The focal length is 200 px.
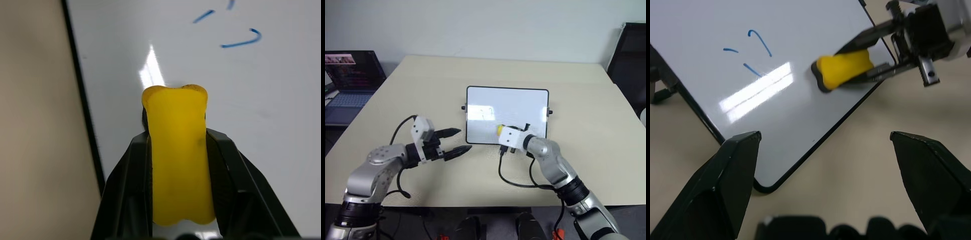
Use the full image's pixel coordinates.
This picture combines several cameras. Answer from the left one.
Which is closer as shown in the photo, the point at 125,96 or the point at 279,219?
the point at 279,219

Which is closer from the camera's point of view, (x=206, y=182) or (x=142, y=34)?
(x=206, y=182)

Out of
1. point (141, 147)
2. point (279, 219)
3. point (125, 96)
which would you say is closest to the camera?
point (279, 219)

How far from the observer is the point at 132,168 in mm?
69

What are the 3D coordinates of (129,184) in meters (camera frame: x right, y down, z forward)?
(-0.009, 0.021, 0.064)

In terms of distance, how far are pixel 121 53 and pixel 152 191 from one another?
9.6cm

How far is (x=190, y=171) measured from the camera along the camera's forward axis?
84 mm

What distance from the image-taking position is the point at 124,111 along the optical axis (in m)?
0.13

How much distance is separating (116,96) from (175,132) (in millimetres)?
56

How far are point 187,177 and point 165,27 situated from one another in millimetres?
110

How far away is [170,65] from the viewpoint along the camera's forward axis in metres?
0.14

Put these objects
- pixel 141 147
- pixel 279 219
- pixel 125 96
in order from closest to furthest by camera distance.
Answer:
pixel 279 219
pixel 141 147
pixel 125 96

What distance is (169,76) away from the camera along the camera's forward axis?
0.443 ft

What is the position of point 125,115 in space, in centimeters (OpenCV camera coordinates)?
(-2.0, -0.3, 12.6)

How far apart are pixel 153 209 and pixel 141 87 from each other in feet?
0.26

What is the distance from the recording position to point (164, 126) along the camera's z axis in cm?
9.1

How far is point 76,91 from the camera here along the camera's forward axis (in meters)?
0.13

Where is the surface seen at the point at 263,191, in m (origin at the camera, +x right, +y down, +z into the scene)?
(0.033, 0.023, 0.062)

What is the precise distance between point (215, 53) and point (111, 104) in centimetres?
8.2

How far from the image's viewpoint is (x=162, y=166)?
0.09m

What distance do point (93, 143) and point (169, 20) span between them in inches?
4.06

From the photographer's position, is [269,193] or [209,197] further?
[209,197]

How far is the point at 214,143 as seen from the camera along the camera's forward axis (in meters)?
0.08
